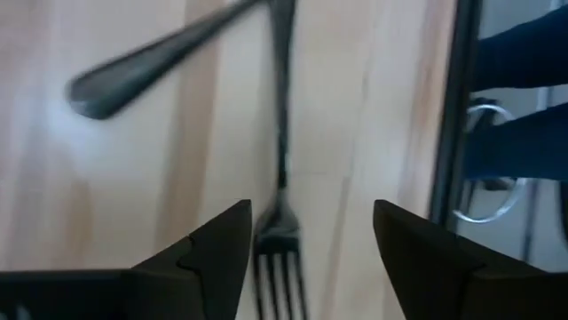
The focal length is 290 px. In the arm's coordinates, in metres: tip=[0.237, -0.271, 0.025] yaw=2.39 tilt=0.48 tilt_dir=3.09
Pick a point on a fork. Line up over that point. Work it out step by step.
Fork: at (277, 243)
Spot straight below the gripper: (286, 201)
Gap right in the image ≈ -0.006 m
Gap up in the image ≈ -0.019 m
Image right, in the arm's axes = (cos(yaw), sin(yaw)) = (cos(2.39), sin(2.39)) = (-0.731, 0.683)
Image up, in the arm's axes = (-sin(yaw), cos(yaw)) = (-0.683, -0.731)
Move = gap right · image right + gap up · image up = -0.006 · (-0.731, 0.683) + (-0.019) · (-0.683, -0.731) = (0.017, 0.010) m
New position = tip + move = (0.237, -0.271) + (0.017, 0.010) = (0.254, -0.261) m
Length of the move = √(0.017² + 0.010²) = 0.01972 m
Lined up before moving (within 0.02 m)? 0.01972 < 0.02, so yes
